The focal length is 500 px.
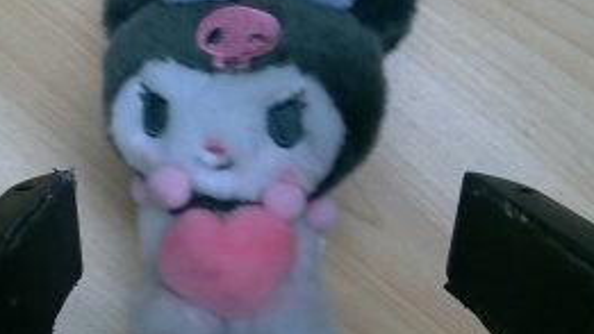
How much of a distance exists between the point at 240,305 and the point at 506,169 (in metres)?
0.114

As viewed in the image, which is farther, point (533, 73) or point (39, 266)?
point (533, 73)

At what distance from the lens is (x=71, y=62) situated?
146 mm

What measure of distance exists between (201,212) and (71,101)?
2.65 inches

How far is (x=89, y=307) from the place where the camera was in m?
0.146

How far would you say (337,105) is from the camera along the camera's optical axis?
0.373 feet

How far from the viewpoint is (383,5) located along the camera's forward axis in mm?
131

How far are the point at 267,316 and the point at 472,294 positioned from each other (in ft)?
0.135

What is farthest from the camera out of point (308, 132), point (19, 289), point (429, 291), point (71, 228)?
point (429, 291)

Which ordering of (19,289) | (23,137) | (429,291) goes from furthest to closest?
1. (429,291)
2. (23,137)
3. (19,289)

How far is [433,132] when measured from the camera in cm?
17.3

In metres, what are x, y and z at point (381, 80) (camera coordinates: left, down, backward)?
(-0.020, -0.021, -0.125)

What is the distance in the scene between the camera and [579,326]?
75mm

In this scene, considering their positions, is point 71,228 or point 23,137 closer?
point 71,228

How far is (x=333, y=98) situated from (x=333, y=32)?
1.6 cm

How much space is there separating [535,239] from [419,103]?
95 mm

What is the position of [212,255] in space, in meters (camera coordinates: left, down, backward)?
(0.018, 0.019, -0.104)

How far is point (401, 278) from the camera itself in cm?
17.0

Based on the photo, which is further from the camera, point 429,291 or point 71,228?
point 429,291

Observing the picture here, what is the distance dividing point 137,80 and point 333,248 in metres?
0.086

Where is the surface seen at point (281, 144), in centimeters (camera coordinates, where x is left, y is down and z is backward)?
(0.4, -0.5, -11.2)

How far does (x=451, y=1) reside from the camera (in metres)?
0.174

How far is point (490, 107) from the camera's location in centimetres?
17.8
